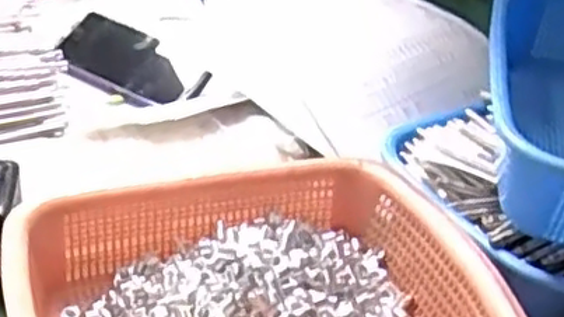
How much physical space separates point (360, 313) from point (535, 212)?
125 mm

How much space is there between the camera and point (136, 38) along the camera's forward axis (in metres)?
0.82

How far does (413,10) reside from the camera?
0.86m

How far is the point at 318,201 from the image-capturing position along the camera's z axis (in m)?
0.62

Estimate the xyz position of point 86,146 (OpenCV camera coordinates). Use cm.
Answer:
(-16.1, -1.0, 67.0)

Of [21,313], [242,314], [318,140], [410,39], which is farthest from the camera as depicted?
[410,39]

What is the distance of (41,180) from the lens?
0.65 m

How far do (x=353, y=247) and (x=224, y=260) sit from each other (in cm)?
11.3

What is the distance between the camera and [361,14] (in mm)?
836

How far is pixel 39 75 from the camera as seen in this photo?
2.354 ft

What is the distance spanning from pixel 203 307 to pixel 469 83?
0.36 m

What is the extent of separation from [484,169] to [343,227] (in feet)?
0.36

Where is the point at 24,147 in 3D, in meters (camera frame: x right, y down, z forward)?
(-0.208, -0.009, 0.653)

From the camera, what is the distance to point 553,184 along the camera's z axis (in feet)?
1.69

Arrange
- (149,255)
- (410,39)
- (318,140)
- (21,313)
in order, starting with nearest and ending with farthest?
(21,313) < (149,255) < (318,140) < (410,39)

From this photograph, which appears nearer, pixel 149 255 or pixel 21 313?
pixel 21 313

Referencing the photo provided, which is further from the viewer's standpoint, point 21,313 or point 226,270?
point 226,270

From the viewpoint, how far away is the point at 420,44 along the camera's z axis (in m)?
0.80

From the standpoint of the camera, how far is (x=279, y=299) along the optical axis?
0.52m

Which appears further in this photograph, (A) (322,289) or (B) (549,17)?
(B) (549,17)

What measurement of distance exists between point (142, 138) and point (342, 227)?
180mm

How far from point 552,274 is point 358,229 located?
0.14 meters

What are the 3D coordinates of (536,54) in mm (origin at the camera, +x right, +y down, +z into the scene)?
(216, -88, 747)
